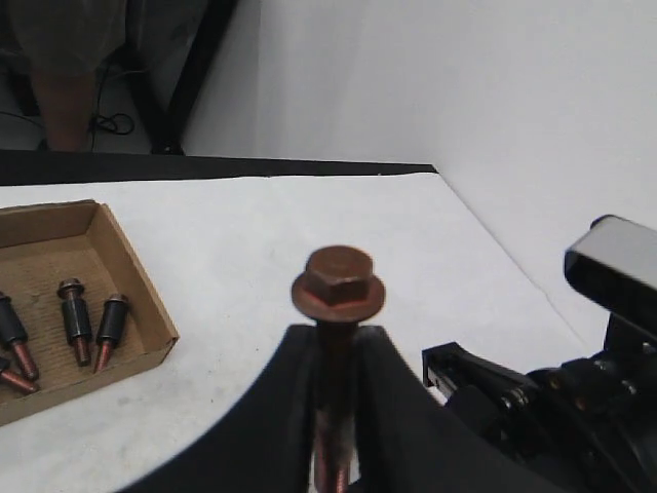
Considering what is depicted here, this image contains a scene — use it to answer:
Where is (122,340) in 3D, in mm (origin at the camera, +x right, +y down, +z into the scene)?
(-169, 95, 418)

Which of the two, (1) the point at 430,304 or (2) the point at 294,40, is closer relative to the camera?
(1) the point at 430,304

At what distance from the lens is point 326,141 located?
1.166 meters

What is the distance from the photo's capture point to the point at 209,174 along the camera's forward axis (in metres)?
0.622

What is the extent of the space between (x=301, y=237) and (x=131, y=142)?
1.368 metres

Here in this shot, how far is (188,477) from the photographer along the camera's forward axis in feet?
0.199

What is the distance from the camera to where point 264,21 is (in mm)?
1290

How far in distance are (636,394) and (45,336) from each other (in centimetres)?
39.0

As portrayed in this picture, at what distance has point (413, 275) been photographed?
0.676m

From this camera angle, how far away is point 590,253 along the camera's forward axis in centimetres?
16.6

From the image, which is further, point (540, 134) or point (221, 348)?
point (540, 134)

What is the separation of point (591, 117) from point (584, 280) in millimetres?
645

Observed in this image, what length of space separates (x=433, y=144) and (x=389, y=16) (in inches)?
10.35

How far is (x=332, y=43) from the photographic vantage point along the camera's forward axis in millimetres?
1107

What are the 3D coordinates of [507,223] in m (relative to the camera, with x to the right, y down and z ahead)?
(0.296, -0.002, 0.846)

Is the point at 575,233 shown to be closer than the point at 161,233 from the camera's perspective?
No

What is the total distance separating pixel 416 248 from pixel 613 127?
31.6cm

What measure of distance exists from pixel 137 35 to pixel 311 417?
211.0 centimetres

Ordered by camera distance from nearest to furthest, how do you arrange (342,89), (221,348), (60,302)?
(60,302), (221,348), (342,89)

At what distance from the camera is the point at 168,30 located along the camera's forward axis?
1709 millimetres

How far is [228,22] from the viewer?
56.04 inches

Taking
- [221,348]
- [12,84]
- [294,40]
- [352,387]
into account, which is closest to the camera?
[352,387]

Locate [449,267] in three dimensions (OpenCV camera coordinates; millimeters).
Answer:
(172, 62, 730)
